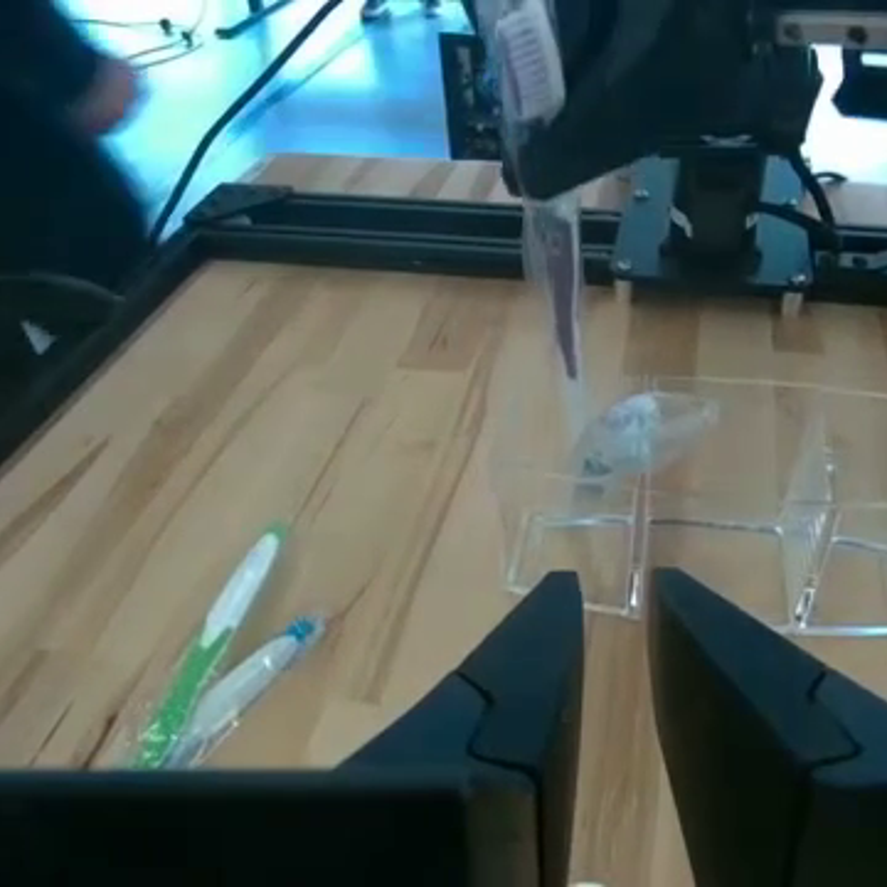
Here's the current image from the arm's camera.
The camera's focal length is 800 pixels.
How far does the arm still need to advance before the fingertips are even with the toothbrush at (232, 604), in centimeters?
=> 19.0 centimeters
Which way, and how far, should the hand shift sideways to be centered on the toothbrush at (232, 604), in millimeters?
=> 141 millimeters left
